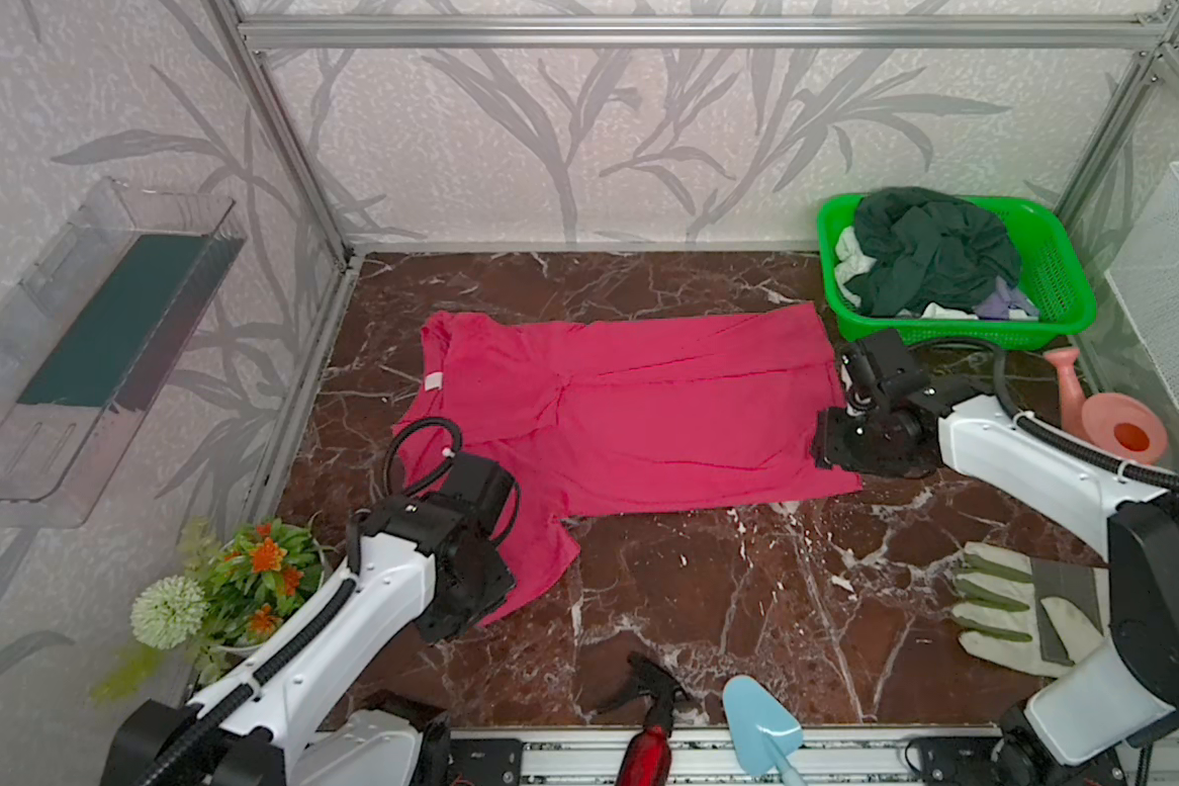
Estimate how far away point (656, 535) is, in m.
0.927
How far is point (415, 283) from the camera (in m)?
1.203
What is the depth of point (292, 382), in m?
1.138
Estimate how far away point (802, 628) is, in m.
0.852
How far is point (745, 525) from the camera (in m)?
0.931
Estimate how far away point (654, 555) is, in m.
0.909
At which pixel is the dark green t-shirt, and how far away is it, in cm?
(928, 246), 106.5 cm
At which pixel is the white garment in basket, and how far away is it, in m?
(852, 261), 1.186 m
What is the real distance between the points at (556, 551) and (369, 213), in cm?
66.7
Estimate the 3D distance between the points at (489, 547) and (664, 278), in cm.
55.7
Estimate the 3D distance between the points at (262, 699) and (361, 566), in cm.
11.7
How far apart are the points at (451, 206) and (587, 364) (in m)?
0.364
